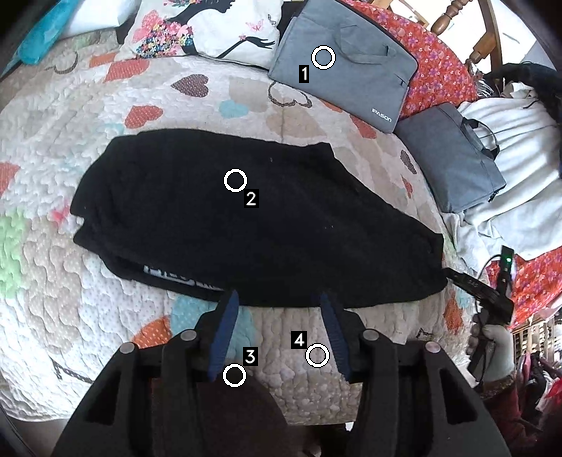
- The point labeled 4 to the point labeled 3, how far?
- Somewhere around 0.088 metres.
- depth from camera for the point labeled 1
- The camera is 0.365 metres from the point labeled 1.
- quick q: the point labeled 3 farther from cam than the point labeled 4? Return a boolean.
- False
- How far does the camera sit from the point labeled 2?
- Somewhere near 0.221 metres.
